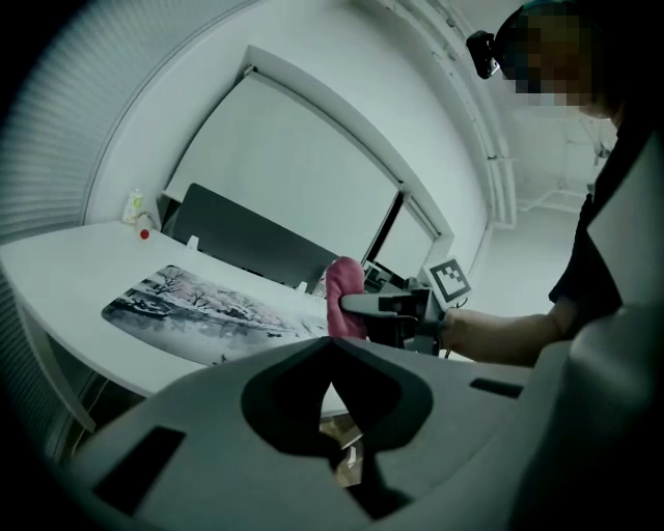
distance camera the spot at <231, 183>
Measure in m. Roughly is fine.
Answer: The spot at <231, 183> sits about 0.68 meters away.
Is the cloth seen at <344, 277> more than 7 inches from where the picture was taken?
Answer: Yes
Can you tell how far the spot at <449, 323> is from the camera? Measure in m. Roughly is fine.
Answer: That's 0.19 meters.
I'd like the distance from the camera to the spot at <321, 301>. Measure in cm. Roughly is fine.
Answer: 79 centimeters, roughly.
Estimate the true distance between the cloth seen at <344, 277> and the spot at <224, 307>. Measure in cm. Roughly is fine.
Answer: Best guess: 34 centimeters.
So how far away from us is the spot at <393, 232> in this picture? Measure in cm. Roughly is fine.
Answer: Roughly 128 centimeters from the viewpoint.
